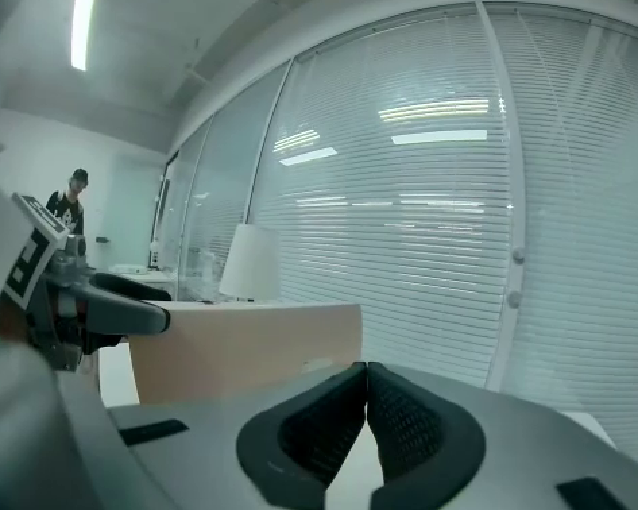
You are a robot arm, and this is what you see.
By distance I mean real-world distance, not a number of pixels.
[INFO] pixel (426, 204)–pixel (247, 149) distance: 1076 millimetres
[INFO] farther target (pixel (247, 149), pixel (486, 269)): Pixel (247, 149)
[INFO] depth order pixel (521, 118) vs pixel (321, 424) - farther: Pixel (521, 118)
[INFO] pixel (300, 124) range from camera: 879 millimetres
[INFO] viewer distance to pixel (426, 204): 498 millimetres
